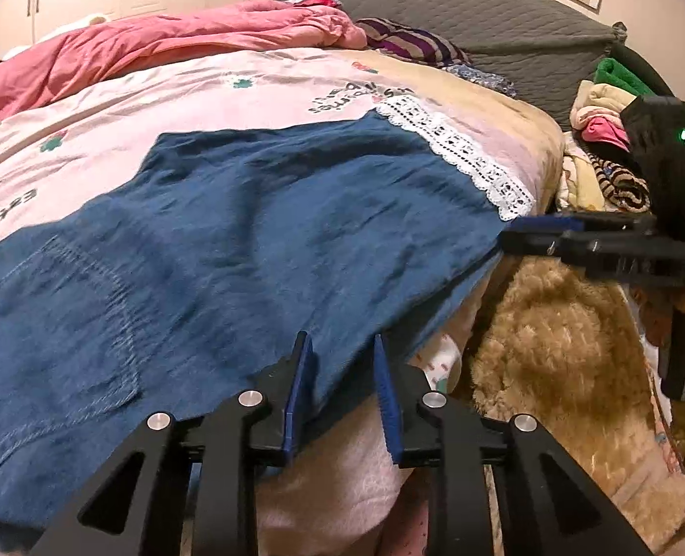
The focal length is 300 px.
Q: Would pixel (580, 151) be farther from the viewpoint than pixel (149, 358)?
A: yes
Q: Where in the image can you see the bed? (Use 'NOT_FOUND' if it's out of view.)
A: (251, 98)
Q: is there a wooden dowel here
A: no
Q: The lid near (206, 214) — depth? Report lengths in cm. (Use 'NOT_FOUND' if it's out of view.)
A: NOT_FOUND
Q: depth from camera for pixel (125, 167)
Report lengths in cm.
A: 21.0 centimetres
